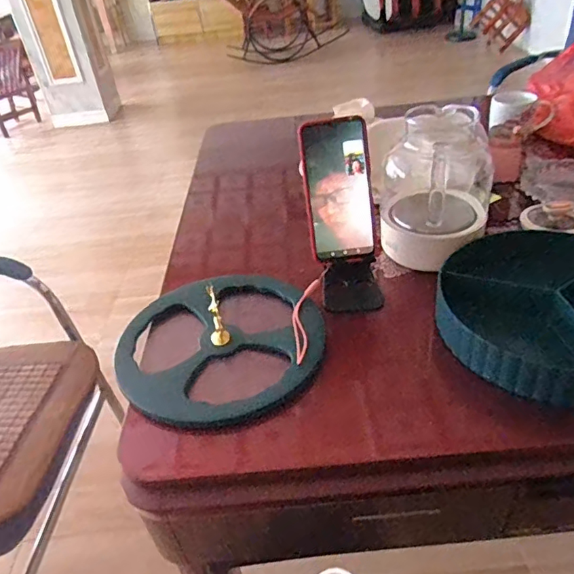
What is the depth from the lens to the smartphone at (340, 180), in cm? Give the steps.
Edges: (331, 118), (347, 258)
Actual span across the view ≈ 16.6 cm
Span in pixels = √((347 - 331)² + (258 - 118)²) = 141 px
Focal length ≈ 500 px
Depth = focal length · actual span / span in pixels = 500 · 16.6 / 141 = 58.9 cm
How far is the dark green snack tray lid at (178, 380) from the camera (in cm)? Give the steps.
Edges: (115, 349), (326, 349)
Actual span across the view ≈ 24.4 cm
Span in pixels = 326 - 115 = 211 px
Depth = focal length · actual span / span in pixels = 500 · 24.4 / 211 = 57.8 cm
